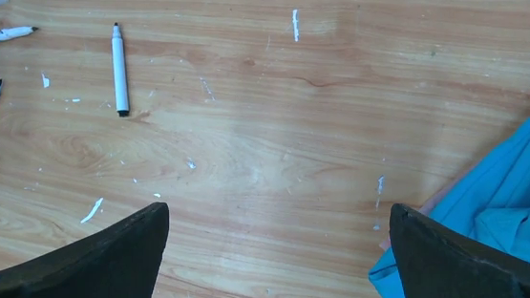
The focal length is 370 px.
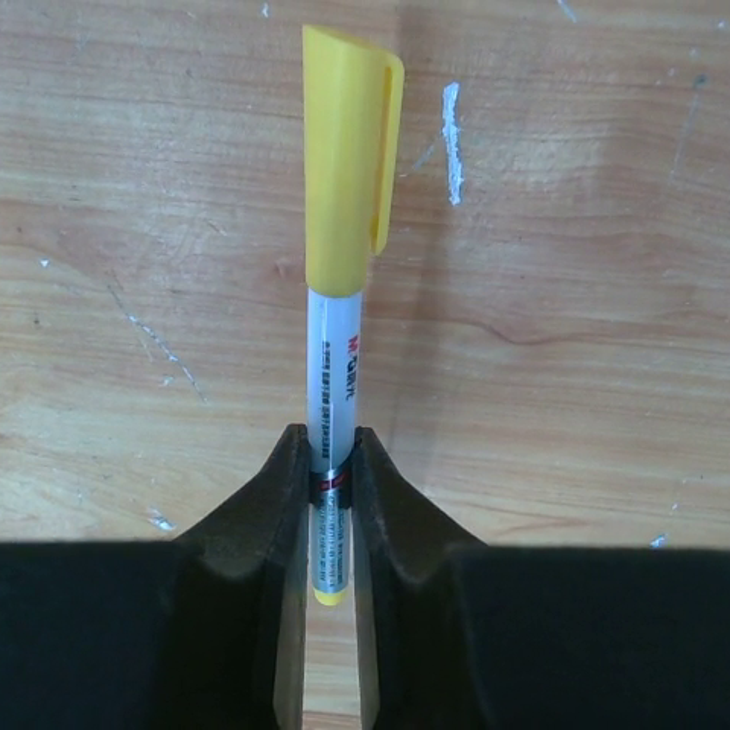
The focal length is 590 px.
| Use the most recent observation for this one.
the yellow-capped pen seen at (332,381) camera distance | 11.5 centimeters |
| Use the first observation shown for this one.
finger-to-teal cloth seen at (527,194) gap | 17.6 centimeters |
